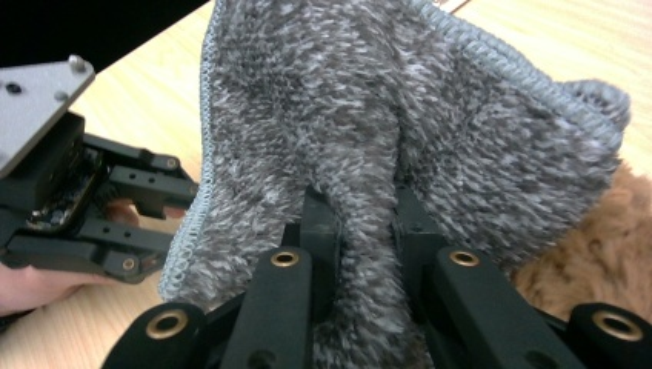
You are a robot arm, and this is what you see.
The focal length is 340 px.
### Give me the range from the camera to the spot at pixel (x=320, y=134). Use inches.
3.6 inches

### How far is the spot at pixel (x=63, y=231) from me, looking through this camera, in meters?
0.160 meters

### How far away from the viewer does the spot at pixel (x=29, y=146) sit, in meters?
0.137 meters

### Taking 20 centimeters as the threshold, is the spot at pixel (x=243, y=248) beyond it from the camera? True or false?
False

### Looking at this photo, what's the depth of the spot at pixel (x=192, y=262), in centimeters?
9.7 centimeters

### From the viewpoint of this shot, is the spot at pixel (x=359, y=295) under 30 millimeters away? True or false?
False

